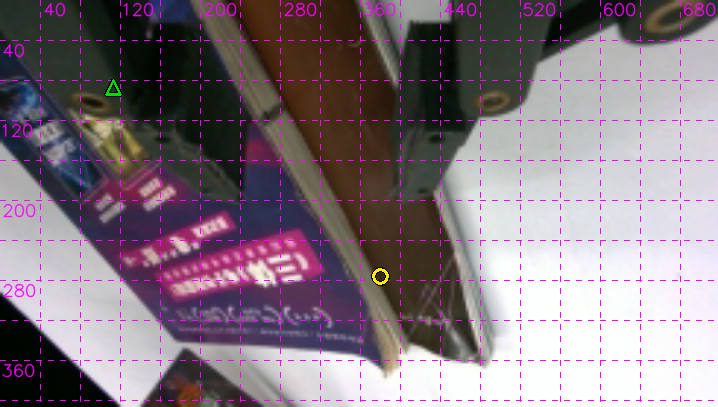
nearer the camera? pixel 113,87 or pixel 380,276 pixel 113,87
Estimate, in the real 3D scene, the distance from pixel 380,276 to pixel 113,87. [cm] 13.8 cm
